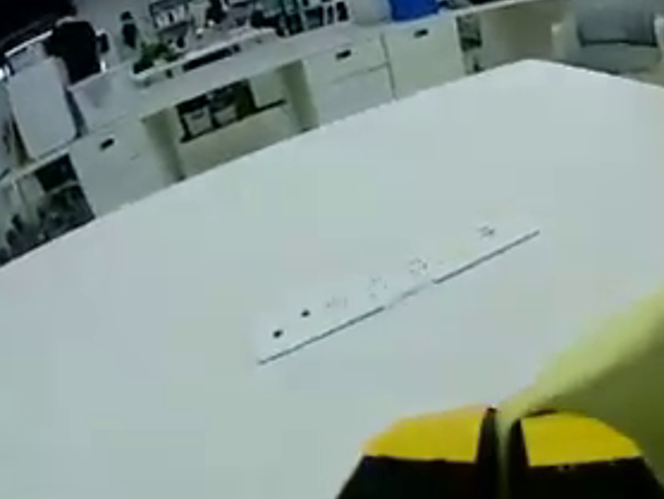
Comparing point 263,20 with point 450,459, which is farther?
point 263,20

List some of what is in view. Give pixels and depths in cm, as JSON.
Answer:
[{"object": "thin marked strip", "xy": [404, 292], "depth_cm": 45.4}, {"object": "white counter", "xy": [139, 399], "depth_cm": 44.2}]

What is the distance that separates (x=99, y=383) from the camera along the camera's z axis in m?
0.482

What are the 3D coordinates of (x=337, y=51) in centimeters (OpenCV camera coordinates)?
(-0.7, -89.1, 219.1)

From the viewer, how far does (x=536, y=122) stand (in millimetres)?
699

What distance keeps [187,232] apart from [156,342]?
9.84 inches

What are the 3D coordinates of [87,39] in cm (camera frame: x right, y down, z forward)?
(-223.2, -162.6, 369.6)

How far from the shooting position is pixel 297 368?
416 millimetres

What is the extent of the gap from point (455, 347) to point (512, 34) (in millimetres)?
3334

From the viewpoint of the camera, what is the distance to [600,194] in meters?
0.483

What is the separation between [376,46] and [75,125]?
4.823 ft

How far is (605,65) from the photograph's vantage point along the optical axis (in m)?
2.104

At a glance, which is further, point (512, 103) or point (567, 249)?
point (512, 103)

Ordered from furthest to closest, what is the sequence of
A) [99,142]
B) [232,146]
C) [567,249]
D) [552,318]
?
1. [232,146]
2. [99,142]
3. [567,249]
4. [552,318]

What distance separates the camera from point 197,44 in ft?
16.717

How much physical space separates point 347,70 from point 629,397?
2.293 meters

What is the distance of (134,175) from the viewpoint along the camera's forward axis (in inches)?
83.84

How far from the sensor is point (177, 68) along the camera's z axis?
4.479 m
